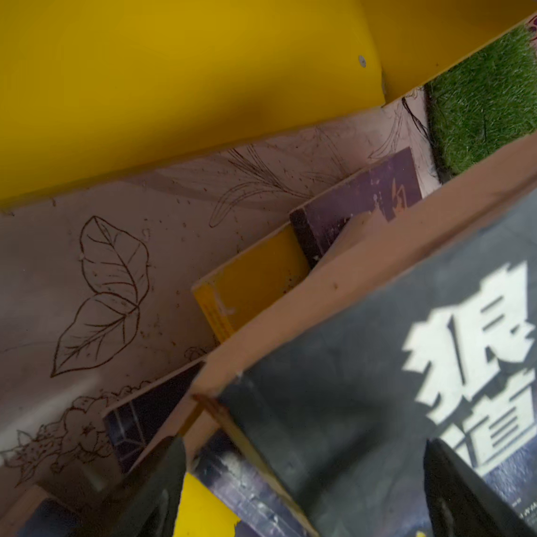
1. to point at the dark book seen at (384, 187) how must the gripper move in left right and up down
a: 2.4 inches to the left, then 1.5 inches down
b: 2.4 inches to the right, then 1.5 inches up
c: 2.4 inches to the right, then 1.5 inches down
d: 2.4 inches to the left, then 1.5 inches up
b
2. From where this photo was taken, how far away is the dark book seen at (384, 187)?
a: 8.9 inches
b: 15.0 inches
a
